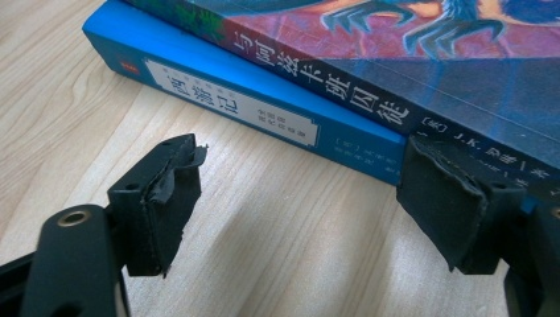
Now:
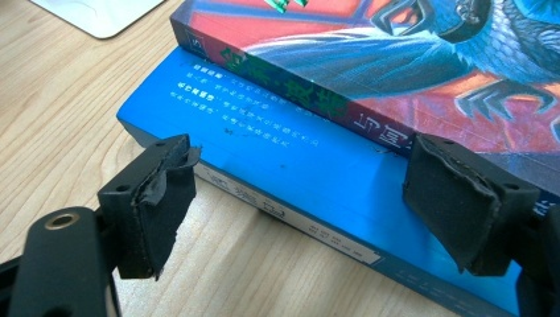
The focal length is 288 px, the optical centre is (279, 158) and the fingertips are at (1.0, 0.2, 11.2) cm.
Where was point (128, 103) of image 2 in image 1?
[95, 16]
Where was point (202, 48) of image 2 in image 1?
out of view
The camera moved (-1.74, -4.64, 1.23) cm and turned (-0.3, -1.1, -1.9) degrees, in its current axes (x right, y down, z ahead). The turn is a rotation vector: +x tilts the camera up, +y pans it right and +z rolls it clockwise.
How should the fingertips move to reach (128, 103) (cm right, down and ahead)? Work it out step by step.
Match in image 1: (95, 16)
Lens distortion: small
With the camera's turn undone = (95, 16) rotated by (0.3, 1.1, 1.9) degrees = (107, 10)
Parallax in y = 10 − 103 = -93 px
Pixels from centre = 10 − 158 = -148 px
Depth = (focal length × move down − pixels from centre × move ahead) / parallax = (288 × (-4.64) − (-148) × 1.23) / (-93) = (-1336.32 − (-182.04)) / (-93) = -1154.28 / (-93) = 12.4 cm
Right of the camera = (x − centre x) × depth / focal length = (128 − 279) × 12.4 / 288 = -6.5 cm
Down from the camera = (y − centre y) × depth / focal length = (103 − 158) × 12.4 / 288 = -2.4 cm
From the fingertips = (right, down, depth) − fingertips = (-6.5, -2.4, 12.4) − (1.0, 0.2, 11.2) = (-7.5, -2.6, 1.2) cm
Between the fingers? no
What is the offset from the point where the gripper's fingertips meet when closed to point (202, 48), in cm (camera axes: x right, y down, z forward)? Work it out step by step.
Match in image 1: out of view, so can't triangulate
Depth ≈ 12.5 cm
Right of the camera = (x − centre x) × depth / focal length = (202 − 279) × 12.5 / 288 = -3.3 cm
Down from the camera = (y − centre y) × depth / focal length = (48 − 158) × 12.5 / 288 = -4.8 cm
From the fingertips = (right, down, depth) − fingertips = (-3.3, -4.8, 12.5) − (1.0, 0.2, 11.2) = (-4.3, -5.0, 1.3) cm
Between the fingers? no
